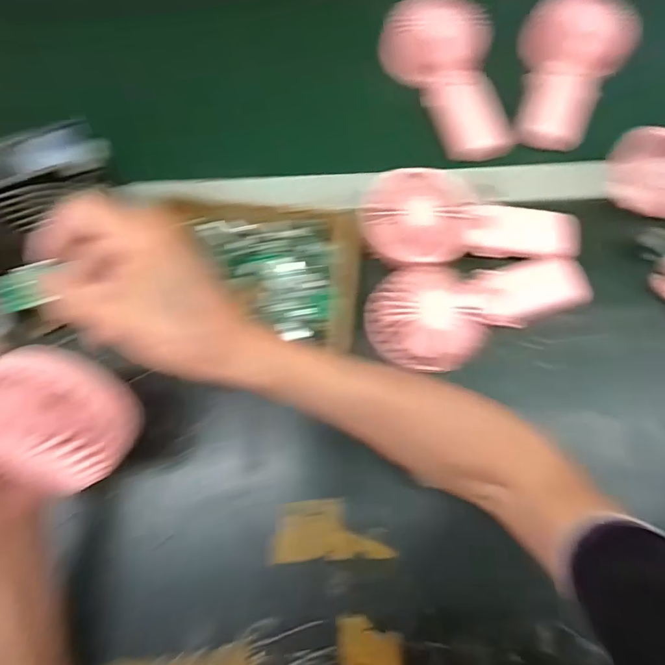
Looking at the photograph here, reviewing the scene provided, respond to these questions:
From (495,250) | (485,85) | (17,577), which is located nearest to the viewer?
(17,577)

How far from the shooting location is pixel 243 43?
64.0 centimetres

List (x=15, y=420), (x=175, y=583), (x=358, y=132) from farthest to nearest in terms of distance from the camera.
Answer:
(x=358, y=132)
(x=175, y=583)
(x=15, y=420)

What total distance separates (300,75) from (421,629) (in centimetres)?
75.4

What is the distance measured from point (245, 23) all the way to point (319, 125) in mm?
179

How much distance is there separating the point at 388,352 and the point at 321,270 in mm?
91

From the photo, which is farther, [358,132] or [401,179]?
[358,132]

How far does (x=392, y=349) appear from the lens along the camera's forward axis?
0.356m

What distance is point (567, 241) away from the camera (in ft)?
1.271

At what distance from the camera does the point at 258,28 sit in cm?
64.4

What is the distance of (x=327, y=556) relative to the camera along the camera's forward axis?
0.341 meters

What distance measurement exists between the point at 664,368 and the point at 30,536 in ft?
1.719

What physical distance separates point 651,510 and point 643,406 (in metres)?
0.092

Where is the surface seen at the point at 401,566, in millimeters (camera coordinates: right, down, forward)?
(56, 192, 352)

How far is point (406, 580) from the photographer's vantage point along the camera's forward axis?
0.348 m

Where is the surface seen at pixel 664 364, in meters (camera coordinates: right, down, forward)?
(0.307, 0.030, 0.398)

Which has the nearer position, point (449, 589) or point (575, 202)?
point (449, 589)

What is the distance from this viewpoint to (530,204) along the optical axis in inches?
16.95

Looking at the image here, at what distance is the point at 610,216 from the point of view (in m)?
0.414

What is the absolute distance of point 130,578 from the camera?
1.110 ft

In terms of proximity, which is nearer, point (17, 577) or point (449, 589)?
point (17, 577)

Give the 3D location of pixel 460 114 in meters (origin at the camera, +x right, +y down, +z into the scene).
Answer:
(0.131, -0.223, 0.440)

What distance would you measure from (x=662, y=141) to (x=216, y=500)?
1.770 ft
